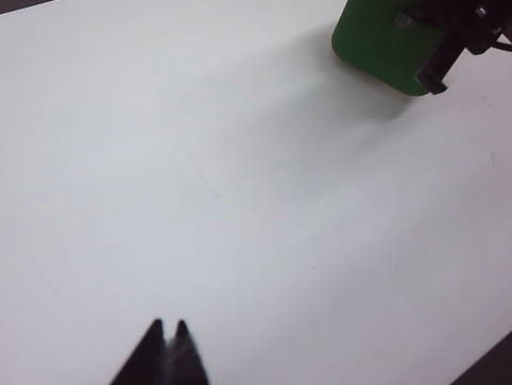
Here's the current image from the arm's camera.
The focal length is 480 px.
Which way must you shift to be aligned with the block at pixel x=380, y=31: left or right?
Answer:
right
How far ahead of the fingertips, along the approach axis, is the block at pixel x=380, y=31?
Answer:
approximately 34.4 centimetres
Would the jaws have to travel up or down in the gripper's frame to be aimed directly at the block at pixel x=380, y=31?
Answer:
down
